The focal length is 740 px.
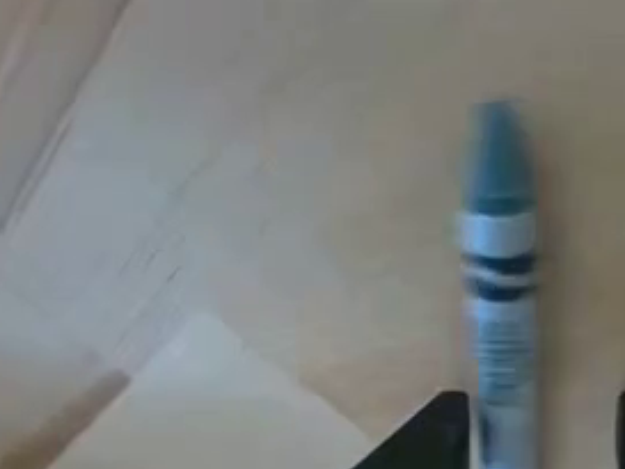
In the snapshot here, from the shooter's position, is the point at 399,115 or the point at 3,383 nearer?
the point at 399,115

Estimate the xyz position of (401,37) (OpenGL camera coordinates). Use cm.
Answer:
(1.0, 2.2, -8.6)

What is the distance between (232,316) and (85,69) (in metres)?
0.039

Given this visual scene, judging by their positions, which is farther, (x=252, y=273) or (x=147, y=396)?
(x=147, y=396)

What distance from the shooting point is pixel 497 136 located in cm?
8.7

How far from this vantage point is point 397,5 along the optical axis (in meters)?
0.085

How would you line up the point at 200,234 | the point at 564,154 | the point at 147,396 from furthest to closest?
the point at 147,396 > the point at 200,234 > the point at 564,154

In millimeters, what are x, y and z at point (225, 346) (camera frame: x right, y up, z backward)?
(-13, -18, -119)

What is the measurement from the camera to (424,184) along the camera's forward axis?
0.309 ft

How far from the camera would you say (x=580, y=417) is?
4.12 inches

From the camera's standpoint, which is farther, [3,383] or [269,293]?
[3,383]

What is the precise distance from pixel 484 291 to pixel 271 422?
48 mm

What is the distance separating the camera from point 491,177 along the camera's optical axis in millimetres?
88

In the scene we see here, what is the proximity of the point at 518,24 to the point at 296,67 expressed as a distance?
1.06 inches

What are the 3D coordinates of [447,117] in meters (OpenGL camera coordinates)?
(0.016, 0.014, -0.089)

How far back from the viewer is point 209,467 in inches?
5.37

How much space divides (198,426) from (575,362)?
0.066m

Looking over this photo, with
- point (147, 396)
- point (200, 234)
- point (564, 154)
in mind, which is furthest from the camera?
point (147, 396)

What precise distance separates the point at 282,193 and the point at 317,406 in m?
0.038

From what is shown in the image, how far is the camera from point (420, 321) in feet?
0.345

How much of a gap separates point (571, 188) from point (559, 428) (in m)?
0.041

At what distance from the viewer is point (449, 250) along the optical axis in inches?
3.85

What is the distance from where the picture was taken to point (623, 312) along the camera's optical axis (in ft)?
0.307
